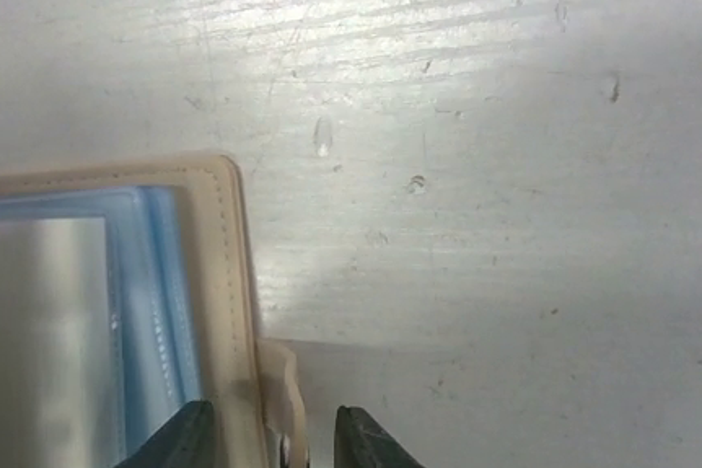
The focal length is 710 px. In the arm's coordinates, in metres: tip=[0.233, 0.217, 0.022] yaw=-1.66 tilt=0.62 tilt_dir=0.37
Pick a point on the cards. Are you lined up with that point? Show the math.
Cards: pixel (25, 349)
Going straight down, the gripper lands at: (279, 407)
Error right in the image ≈ -0.050 m
Error up in the image ≈ 0.015 m
Image right, in the arm's axes = (cos(yaw), sin(yaw)) = (cos(-1.66), sin(-1.66)) = (-0.089, -0.996)
Image up, in the arm's axes = (-sin(yaw), cos(yaw)) = (0.996, -0.089)
Move = error right · image right + error up · image up = -0.050 · (-0.089, -0.996) + 0.015 · (0.996, -0.089) = (0.019, 0.048) m
Goal = tip + move = (0.233, 0.217) + (0.019, 0.048) = (0.252, 0.265) m
Distance to move = √(0.019² + 0.048²) = 0.052 m
Lined up (within 0.02 m)? 0.052 ≥ 0.02, so no
